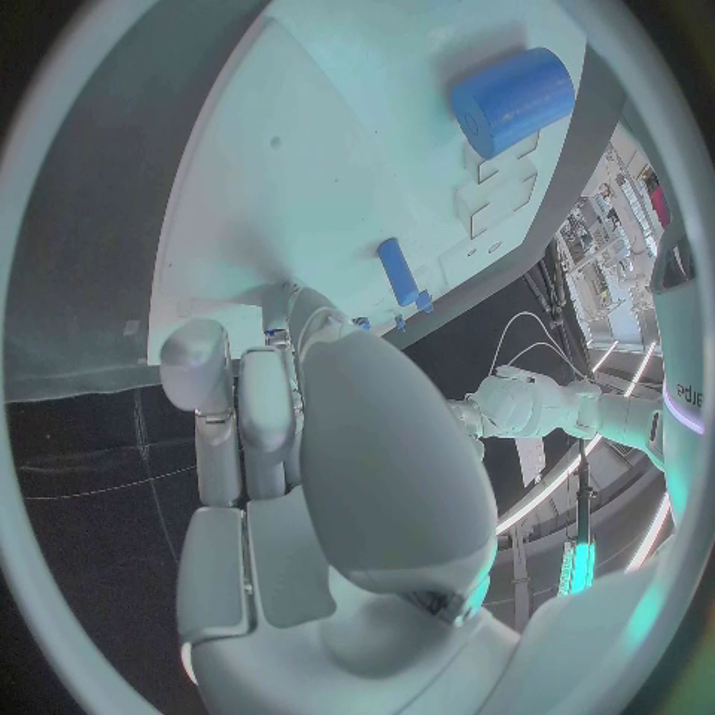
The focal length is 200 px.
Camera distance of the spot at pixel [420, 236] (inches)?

6.1 inches.

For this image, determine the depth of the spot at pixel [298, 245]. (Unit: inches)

Depth: 4.2 inches.

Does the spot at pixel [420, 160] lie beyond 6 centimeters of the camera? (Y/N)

Y

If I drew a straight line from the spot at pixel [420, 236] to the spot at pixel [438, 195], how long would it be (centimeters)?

Somewhere around 3.8 centimeters.

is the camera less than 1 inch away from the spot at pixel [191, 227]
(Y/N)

N

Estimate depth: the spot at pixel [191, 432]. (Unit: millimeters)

The spot at pixel [191, 432] sits about 556 millimeters away.

